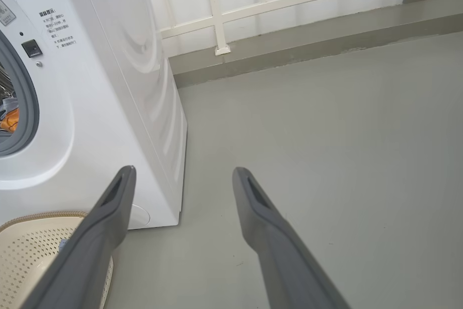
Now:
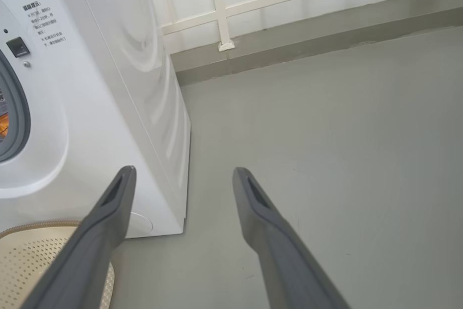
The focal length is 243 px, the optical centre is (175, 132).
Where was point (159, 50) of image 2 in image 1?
[158, 53]
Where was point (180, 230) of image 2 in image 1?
[175, 222]
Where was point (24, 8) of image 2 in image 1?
[40, 14]
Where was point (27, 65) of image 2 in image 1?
[39, 64]
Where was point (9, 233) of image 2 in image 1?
[13, 224]
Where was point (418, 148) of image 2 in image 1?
[399, 147]
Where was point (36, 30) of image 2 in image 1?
[50, 33]
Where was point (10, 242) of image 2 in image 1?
[14, 233]
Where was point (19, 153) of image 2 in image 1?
[26, 146]
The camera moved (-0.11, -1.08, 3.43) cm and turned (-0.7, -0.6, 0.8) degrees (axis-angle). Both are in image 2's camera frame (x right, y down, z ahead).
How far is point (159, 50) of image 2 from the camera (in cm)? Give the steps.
Same point in image 1: (158, 53)
Lens distortion: small
With the camera's turn undone = (158, 53) rotated by (0.7, 0.6, -0.8) degrees = (159, 50)
Disparity in x = 159 − 159 = 0 px, too small to triangulate
Depth ≈ 57.4 cm
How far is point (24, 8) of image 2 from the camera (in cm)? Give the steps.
Same point in image 1: (40, 14)
Lens distortion: small
With the camera's turn undone = (40, 14) rotated by (0.7, 0.6, -0.8) degrees = (41, 13)
Disparity in x = 41 − 24 = 17 px
Pixels from centre = 41 − 175 = -134 px
Depth = (focal length × move right − pixels from centre × move ahead) ÷ disparity = (243 × (-0.11) − (-134) × 3.43) ÷ 17 = (-26.73 − (-459.62)) ÷ 17 = 432.89 ÷ 17 = 25.5 cm
